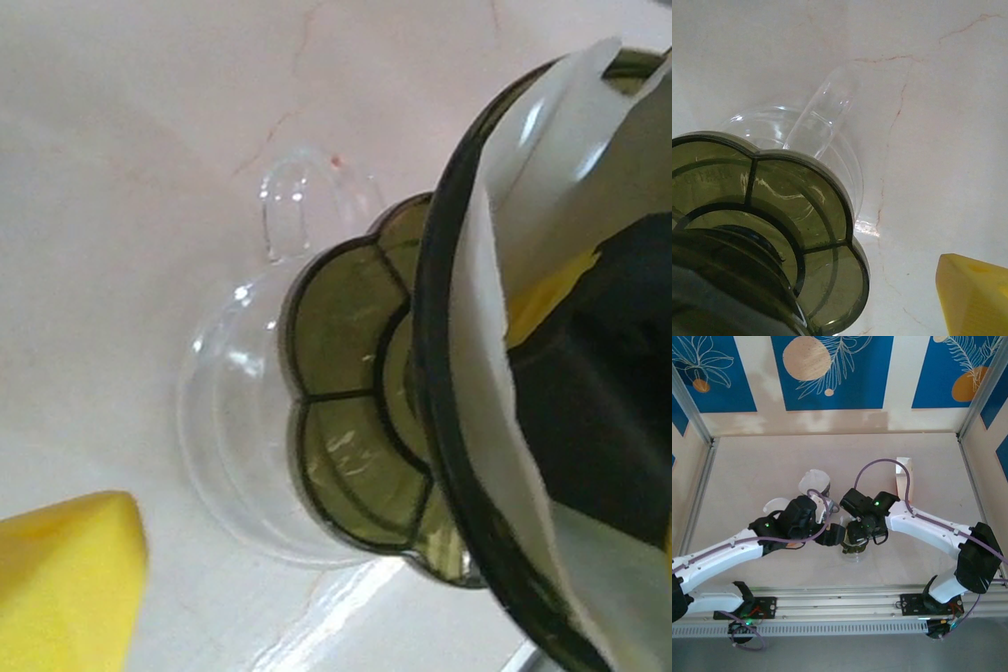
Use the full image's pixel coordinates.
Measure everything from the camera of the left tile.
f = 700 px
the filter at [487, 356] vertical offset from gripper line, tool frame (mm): up by 22
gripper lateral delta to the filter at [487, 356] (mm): right by 10
